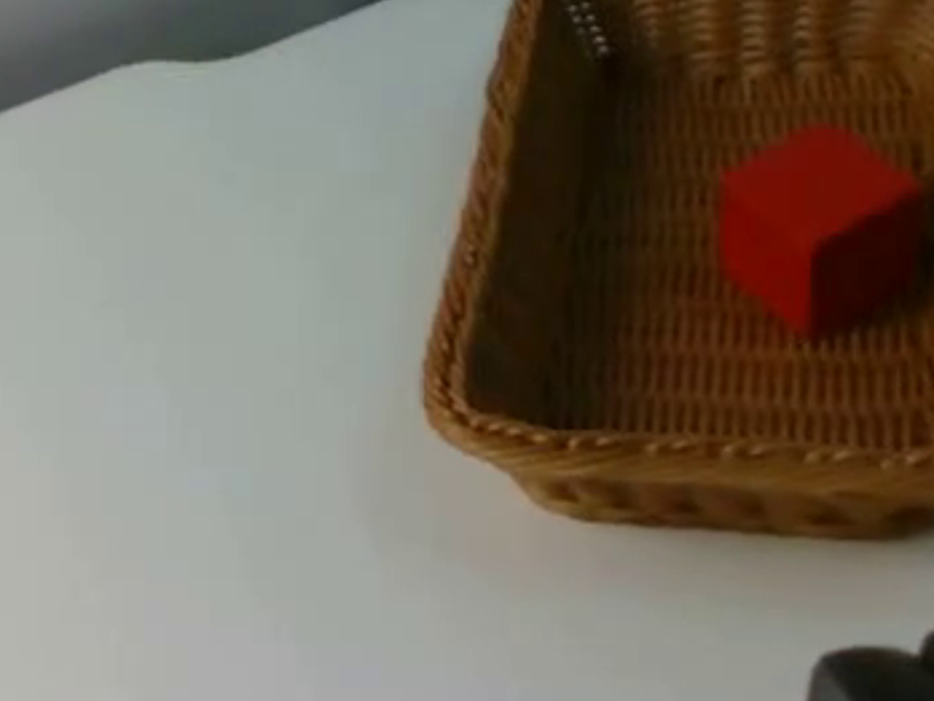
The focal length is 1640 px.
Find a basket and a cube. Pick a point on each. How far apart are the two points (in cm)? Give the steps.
Basket: pixel (513, 124), depth ≈ 64.1 cm
Cube: pixel (811, 224), depth ≈ 57.9 cm
Offset in the image plane ≈ 10.5 cm
Depth offset = 64.1 - 57.9 = 6.2 cm
Straight-line distance = √(offset in the image plane² + depth offset²) = √(10.5² + 6.2²) = 12.2 cm
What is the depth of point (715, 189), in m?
0.675
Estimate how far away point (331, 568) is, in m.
0.578
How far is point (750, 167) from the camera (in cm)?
60.7
